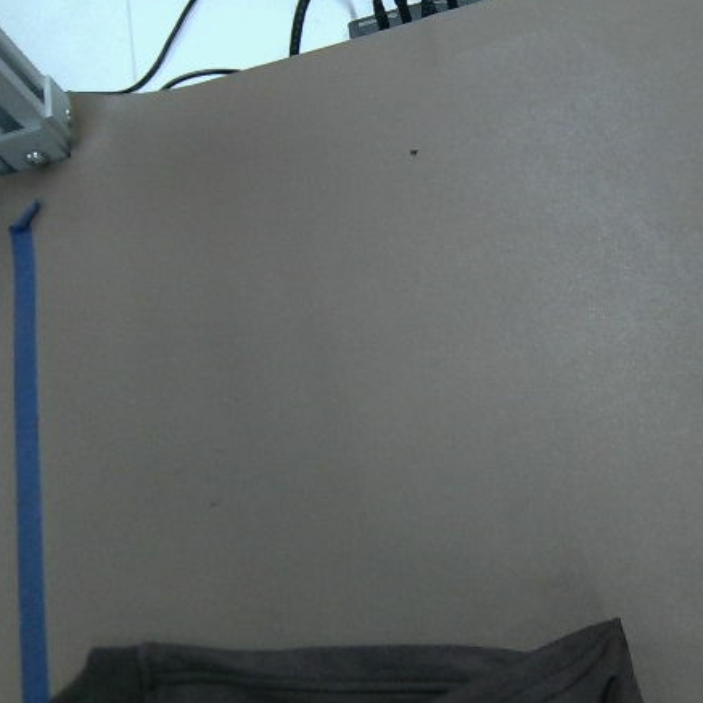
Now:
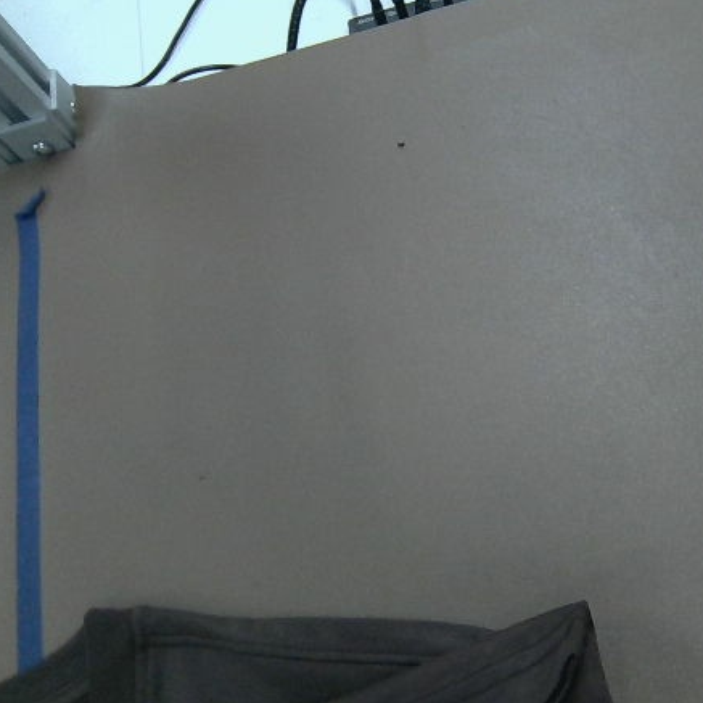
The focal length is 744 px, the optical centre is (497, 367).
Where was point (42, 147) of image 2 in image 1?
[36, 156]
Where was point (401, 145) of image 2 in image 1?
[413, 153]
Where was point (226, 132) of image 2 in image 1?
[229, 140]
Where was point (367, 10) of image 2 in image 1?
[369, 12]
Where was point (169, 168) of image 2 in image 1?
[170, 177]
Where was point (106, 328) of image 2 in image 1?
[108, 347]
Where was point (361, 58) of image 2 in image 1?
[367, 63]
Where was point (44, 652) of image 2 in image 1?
[50, 693]
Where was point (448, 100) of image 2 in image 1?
[460, 105]
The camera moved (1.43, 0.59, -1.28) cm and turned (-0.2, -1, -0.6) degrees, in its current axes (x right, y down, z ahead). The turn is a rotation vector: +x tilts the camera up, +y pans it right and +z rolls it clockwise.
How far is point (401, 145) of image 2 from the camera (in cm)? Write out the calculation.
Same point in image 1: (413, 153)
Lens distortion: small
Corrected for the turn = (413, 153) rotated by (0.2, 1, 0.6) degrees = (428, 150)
Shift in x = 428 - 401 = 27 px
Pixels from centre = 428 - 497 = -69 px
Depth = (focal length · move right - pixels from centre · move ahead) / shift = (744 · 1.43 - (-69) · (-1.28)) / 27 = (1063.92 - 88.32) / 27 = 975.6 / 27 = 36.1 cm
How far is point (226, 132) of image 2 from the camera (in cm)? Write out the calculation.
Same point in image 1: (229, 140)
Lens distortion: small
Corrected for the turn = (229, 140) rotated by (0.2, 1, 0.6) degrees = (246, 136)
Shift in x = 246 - 226 = 20 px
Pixels from centre = 246 - 497 = -251 px
Depth = (focal length · move right - pixels from centre · move ahead) / shift = (744 · 1.43 - (-251) · (-1.28)) / 20 = (1063.92 - 321.28) / 20 = 742.64 / 20 = 37.1 cm
